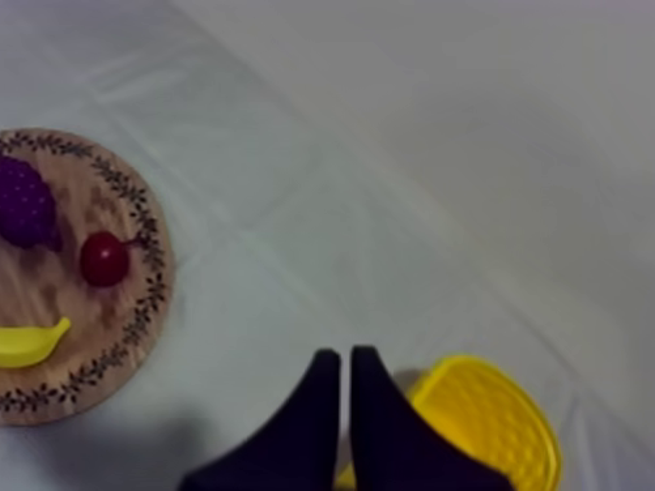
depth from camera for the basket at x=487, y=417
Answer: 0.479 meters
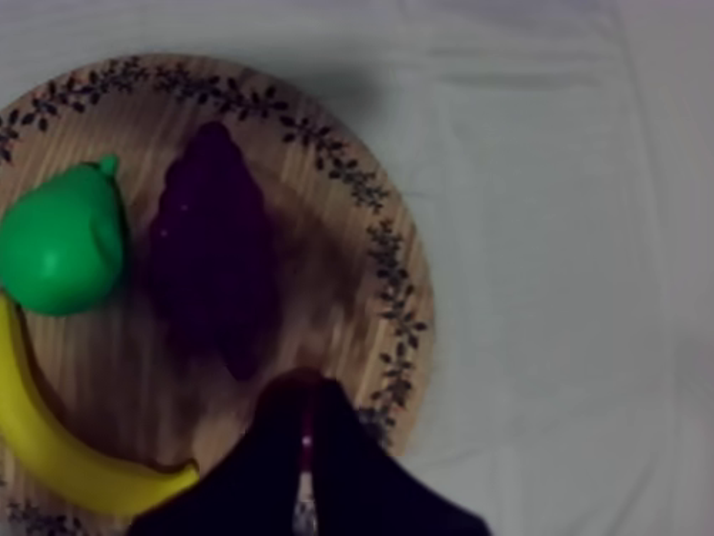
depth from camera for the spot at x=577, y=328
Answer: 0.372 meters
